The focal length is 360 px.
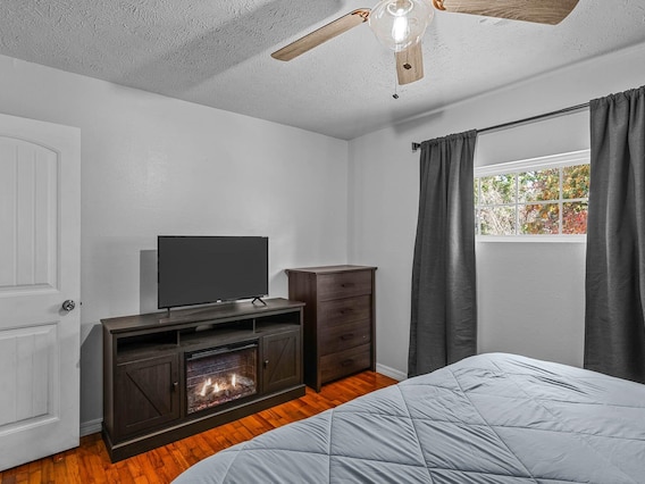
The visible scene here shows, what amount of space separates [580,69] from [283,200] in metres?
2.54

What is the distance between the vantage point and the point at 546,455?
1114 millimetres

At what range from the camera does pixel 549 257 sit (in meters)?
2.69

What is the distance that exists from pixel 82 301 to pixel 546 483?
2.77 metres

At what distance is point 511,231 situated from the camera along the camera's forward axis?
2993 millimetres

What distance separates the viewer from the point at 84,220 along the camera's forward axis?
2.53m

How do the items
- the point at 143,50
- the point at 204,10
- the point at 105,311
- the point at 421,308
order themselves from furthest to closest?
the point at 421,308 → the point at 105,311 → the point at 143,50 → the point at 204,10

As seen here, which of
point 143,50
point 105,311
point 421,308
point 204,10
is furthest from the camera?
point 421,308

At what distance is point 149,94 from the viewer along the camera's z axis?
2810 mm

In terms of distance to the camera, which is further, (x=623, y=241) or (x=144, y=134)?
(x=144, y=134)

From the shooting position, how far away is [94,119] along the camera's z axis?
2569 millimetres

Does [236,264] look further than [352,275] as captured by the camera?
No

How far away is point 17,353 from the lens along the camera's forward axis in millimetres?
2136

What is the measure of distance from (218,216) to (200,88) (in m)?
1.06

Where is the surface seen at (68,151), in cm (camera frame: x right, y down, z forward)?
(-167, -59, 232)

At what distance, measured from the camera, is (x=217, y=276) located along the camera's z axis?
9.53 feet

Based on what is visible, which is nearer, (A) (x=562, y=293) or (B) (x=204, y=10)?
(B) (x=204, y=10)

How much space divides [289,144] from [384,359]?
8.01ft

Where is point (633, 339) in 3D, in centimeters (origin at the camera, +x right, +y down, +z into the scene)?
(185, 58, 225)

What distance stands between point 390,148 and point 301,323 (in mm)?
1979

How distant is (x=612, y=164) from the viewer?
7.53ft

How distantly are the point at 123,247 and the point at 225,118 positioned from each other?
1431 mm

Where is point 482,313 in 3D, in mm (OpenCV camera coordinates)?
(1309, 585, 3050)
